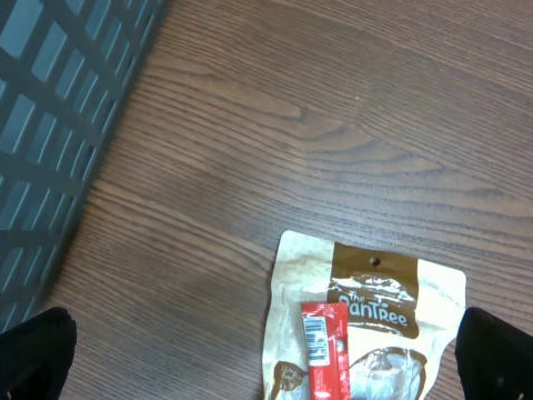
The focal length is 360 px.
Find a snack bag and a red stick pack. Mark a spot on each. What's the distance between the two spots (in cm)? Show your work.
Snack bag: pixel (403, 293), depth ~ 27.7 cm
Red stick pack: pixel (323, 315), depth ~ 26.1 cm
Difference in the image plane ~ 6.5 cm
Depth difference = 27.7 - 26.1 = 1.6 cm
Total distance = sqrt(difference in the image plane**2 + depth difference**2) = sqrt(6.5**2 + 1.6**2) = 6.7 cm
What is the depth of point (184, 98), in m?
0.308
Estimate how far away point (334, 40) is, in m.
0.320
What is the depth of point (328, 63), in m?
0.317
